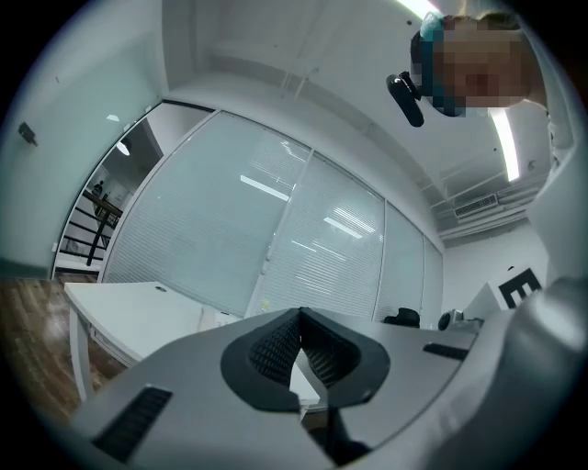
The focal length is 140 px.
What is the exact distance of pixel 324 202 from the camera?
44.29 inches

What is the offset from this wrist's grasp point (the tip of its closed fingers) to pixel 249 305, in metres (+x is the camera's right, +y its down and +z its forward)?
(-0.278, 0.358, 0.640)

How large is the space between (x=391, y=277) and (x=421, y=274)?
0.790 metres

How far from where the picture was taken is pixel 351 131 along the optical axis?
1.581 metres

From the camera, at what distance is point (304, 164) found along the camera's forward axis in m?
1.149

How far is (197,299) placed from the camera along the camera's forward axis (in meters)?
0.668

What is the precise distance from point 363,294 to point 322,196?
2.956 ft

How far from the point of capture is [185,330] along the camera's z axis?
44.1cm

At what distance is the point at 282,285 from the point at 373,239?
963mm

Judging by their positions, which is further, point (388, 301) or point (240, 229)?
point (388, 301)

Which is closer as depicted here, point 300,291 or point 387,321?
point 300,291

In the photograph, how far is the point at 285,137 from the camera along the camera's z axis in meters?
1.155

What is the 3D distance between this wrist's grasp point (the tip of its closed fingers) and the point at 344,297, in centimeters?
104.7

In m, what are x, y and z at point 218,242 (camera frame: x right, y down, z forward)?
(-0.468, 0.040, 0.779)

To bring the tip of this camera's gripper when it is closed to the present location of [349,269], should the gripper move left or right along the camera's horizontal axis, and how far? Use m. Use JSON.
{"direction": "right", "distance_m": 0.432}

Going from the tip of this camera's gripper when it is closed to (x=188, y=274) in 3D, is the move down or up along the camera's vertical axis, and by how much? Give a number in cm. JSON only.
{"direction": "down", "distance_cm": 17.3}

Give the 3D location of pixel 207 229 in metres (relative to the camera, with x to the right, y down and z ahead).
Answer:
(-0.540, -0.038, 0.768)

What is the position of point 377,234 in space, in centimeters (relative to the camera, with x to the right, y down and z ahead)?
(82.3, -1.7, 127.0)

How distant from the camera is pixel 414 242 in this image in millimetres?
1545

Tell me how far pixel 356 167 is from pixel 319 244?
1.040 meters

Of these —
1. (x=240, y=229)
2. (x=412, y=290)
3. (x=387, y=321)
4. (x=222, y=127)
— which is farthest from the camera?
(x=412, y=290)

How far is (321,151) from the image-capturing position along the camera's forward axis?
124.0 centimetres

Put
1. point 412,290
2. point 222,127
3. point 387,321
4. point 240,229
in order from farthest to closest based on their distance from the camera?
point 412,290 > point 387,321 > point 222,127 > point 240,229

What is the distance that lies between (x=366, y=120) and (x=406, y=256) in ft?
6.258

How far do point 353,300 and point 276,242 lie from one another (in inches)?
30.23

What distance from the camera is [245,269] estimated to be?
2.655 ft

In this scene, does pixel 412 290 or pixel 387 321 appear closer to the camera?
pixel 387 321
